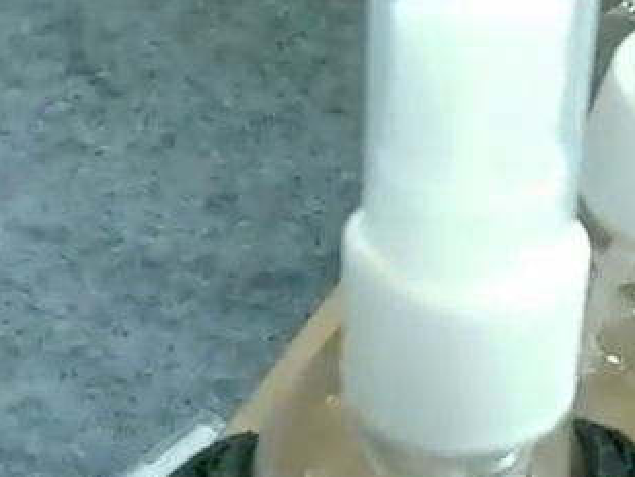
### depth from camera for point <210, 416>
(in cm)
21.0 cm

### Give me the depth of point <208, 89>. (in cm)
27.2 cm

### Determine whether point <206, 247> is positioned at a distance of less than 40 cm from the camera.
yes

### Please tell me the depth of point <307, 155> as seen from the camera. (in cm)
25.7 cm

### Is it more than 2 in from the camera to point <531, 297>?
yes

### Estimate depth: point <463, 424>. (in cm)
8.4 cm

